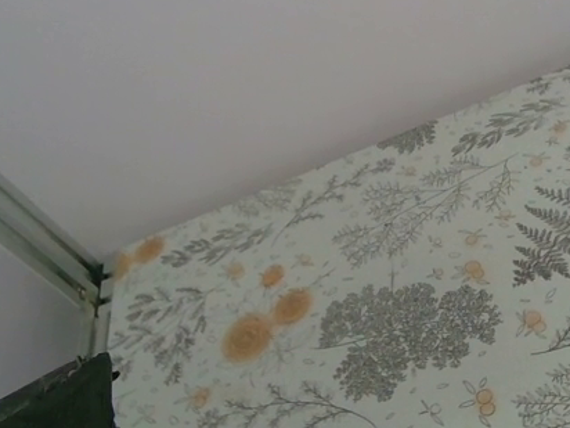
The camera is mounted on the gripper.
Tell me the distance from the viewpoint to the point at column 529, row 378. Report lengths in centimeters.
about 35.6 centimeters
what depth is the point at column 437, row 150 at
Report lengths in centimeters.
about 51.0 centimeters
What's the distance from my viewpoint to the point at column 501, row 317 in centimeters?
about 38.9 centimeters
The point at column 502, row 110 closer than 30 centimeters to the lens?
no
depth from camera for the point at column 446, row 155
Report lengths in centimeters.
about 50.1 centimeters
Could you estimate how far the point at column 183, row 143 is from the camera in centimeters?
about 54.3 centimeters
